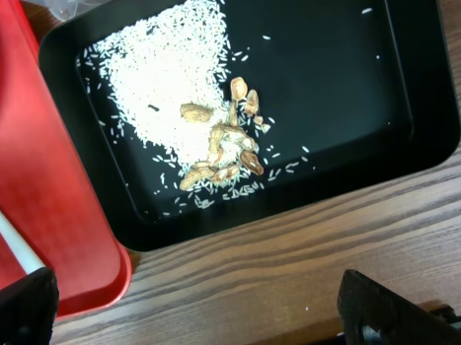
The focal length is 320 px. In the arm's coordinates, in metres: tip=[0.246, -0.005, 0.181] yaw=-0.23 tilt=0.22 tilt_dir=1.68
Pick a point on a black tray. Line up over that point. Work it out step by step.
Black tray: at (359, 104)
Going straight down, the gripper lands at: (214, 160)
Offset right in the image ≈ 0.115 m
Offset up in the image ≈ 0.048 m
Image right, in the arm's axes = (cos(yaw), sin(yaw)) = (cos(-0.23), sin(-0.23)) = (0.974, -0.228)
Image up, in the arm's axes = (-sin(yaw), cos(yaw)) = (0.228, 0.974)
Move = offset right * image right + offset up * image up = 0.115 * (0.974, -0.228) + 0.048 * (0.228, 0.974) = (0.123, 0.021) m
Target = tip + move = (0.246, -0.005) + (0.123, 0.021) = (0.369, 0.016) m
Distance to move = sqrt(0.123^2 + 0.021^2) = 0.125 m
Already lined up (within 0.02 m)? 0.125 >= 0.02, so no
